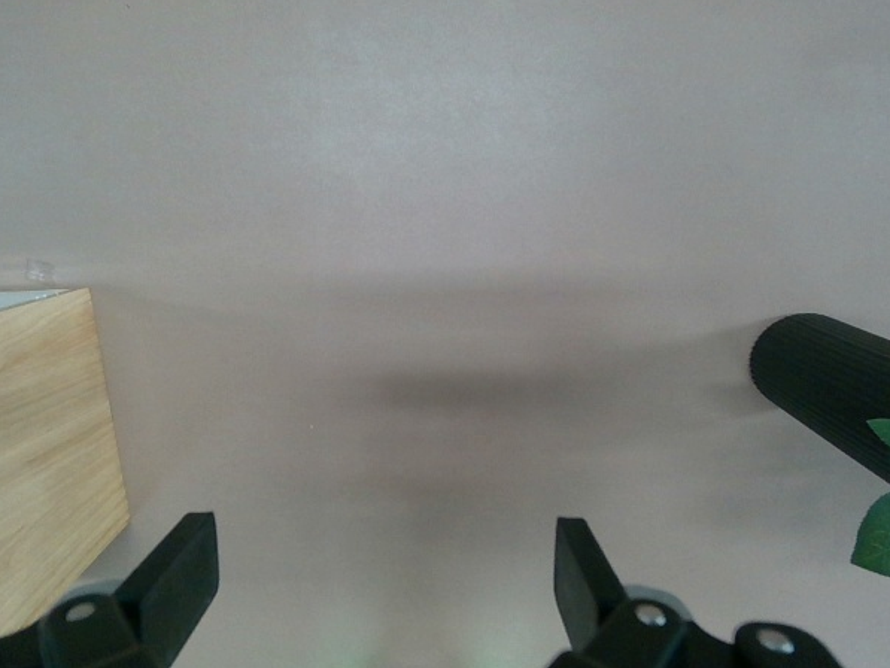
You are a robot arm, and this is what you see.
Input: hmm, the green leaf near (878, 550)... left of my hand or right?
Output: right
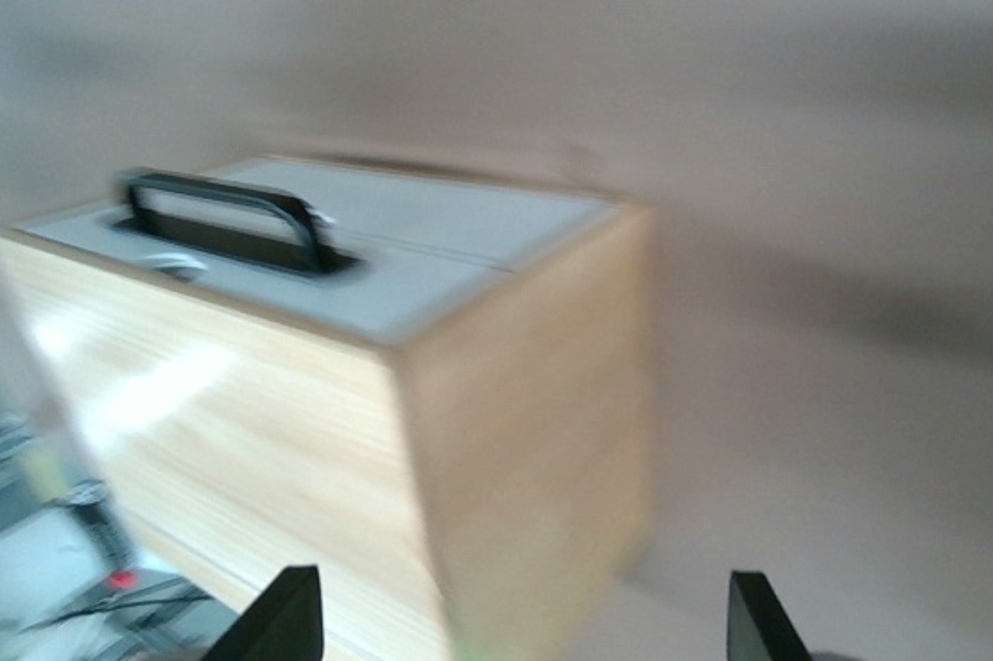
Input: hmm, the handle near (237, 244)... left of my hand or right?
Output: left
